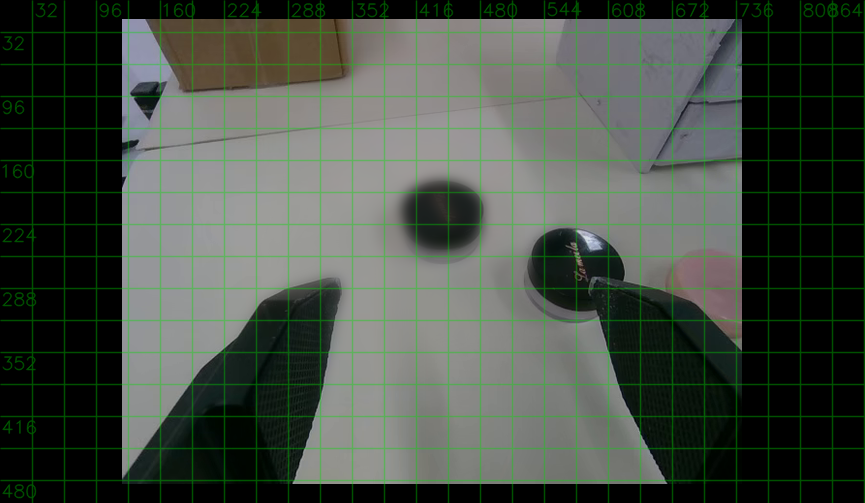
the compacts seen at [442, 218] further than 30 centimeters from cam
No

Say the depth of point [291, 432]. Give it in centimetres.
6.8 centimeters

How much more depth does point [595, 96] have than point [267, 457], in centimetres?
28.3 centimeters

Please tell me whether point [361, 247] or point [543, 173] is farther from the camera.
Point [543, 173]

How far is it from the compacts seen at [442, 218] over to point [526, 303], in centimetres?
7.2 centimeters

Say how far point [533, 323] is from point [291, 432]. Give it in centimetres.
16.9 centimeters

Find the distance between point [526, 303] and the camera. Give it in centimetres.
22.4 centimeters

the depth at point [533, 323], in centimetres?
21.5 centimeters

